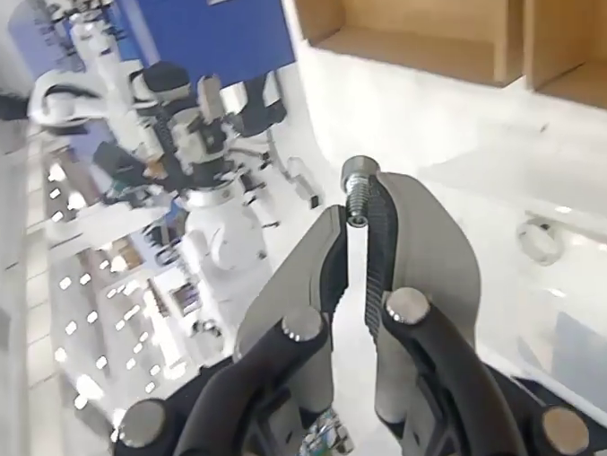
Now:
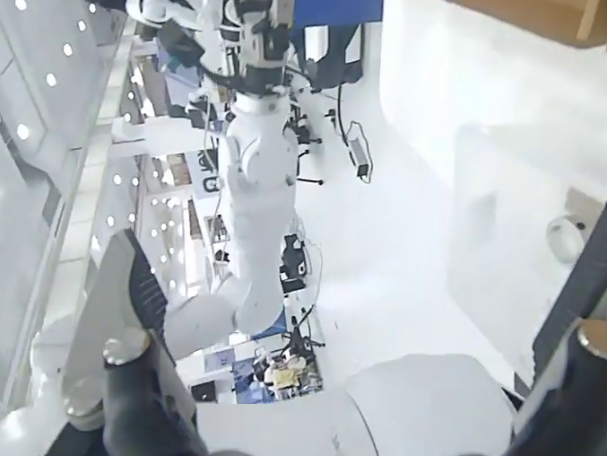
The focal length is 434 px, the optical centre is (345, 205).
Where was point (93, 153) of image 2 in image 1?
[32, 264]
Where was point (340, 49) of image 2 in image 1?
[258, 95]
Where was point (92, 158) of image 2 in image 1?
[33, 269]
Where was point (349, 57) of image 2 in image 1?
[268, 100]
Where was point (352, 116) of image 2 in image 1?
[289, 153]
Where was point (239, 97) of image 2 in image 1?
[191, 194]
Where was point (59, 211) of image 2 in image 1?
[13, 335]
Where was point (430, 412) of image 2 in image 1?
hidden
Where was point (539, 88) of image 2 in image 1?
[469, 113]
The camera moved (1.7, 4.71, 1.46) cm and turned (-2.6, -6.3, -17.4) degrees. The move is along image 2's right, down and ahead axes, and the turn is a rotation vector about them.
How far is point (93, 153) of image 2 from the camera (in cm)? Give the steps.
Match in image 1: (32, 264)
Lens distortion: too large to triangulate
Depth ≈ 587.8 cm
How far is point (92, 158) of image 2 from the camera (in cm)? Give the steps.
Match in image 1: (33, 269)
Lens distortion: too large to triangulate
Depth ≈ 583.1 cm
